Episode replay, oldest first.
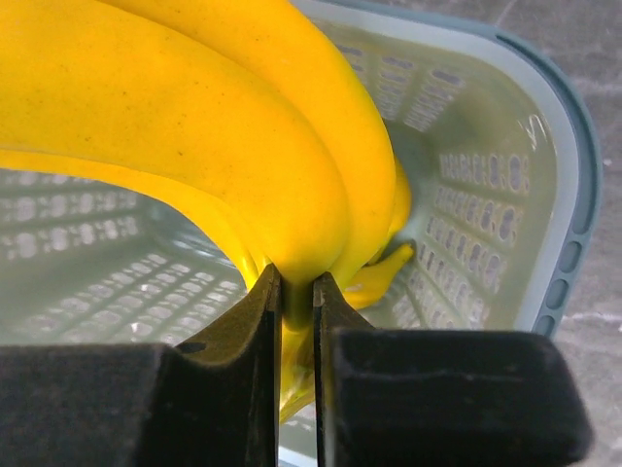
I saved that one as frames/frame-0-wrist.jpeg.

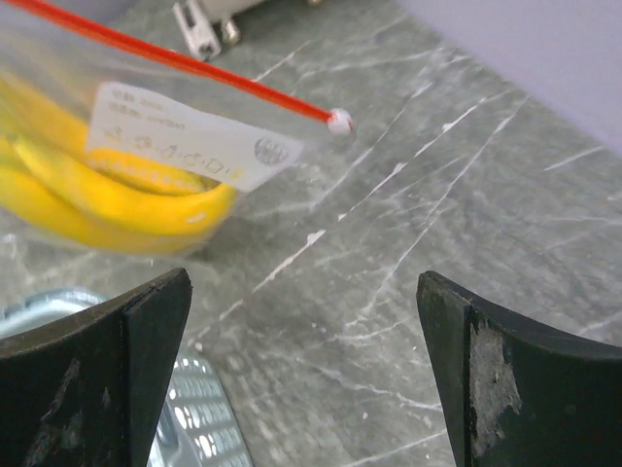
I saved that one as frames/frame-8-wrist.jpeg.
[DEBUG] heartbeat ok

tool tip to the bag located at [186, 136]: 15 centimeters
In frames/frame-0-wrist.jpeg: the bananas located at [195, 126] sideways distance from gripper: left 3 centimeters
